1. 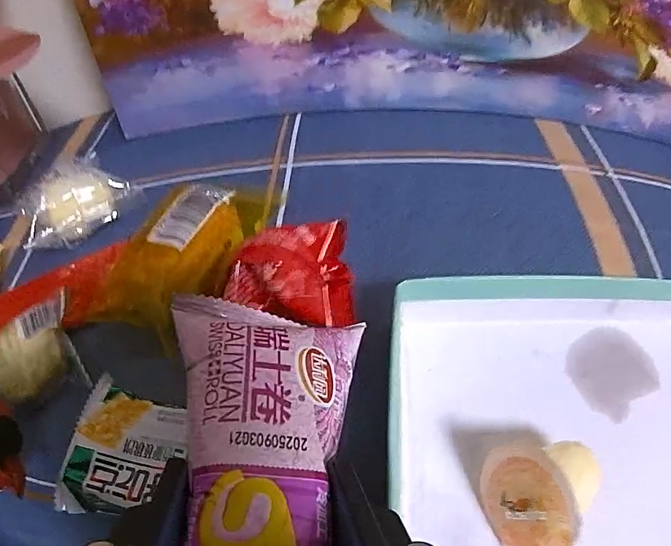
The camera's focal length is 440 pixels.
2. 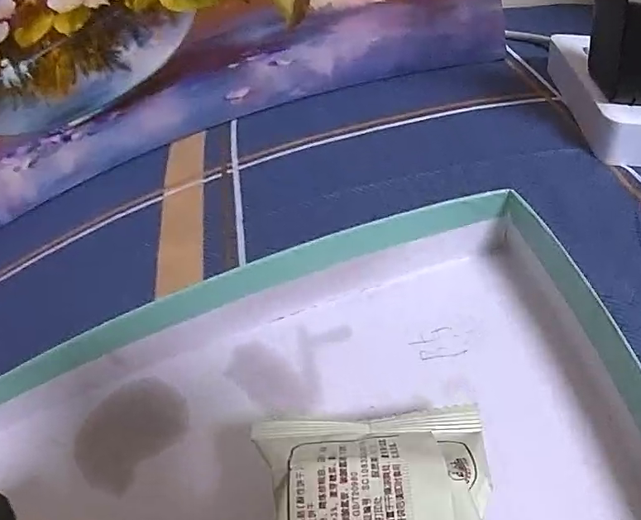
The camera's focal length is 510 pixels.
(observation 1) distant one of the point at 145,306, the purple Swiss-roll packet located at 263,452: The point at 145,306.
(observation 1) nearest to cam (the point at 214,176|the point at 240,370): The point at 240,370.
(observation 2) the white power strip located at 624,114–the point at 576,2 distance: 11 inches.
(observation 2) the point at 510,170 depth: 10 inches.
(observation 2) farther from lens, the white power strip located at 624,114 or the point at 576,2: The point at 576,2.
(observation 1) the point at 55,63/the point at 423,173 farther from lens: The point at 55,63.
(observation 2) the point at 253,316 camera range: 8 inches.
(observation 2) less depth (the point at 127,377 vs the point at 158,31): The point at 127,377.
